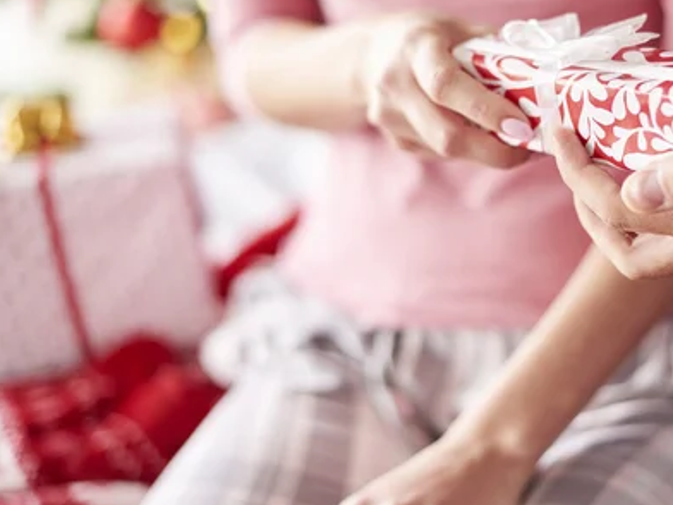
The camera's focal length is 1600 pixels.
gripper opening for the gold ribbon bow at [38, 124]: 5.4 centimeters
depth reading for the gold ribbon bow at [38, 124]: 128.7 centimeters
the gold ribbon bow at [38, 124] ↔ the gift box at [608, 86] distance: 66.5 centimeters
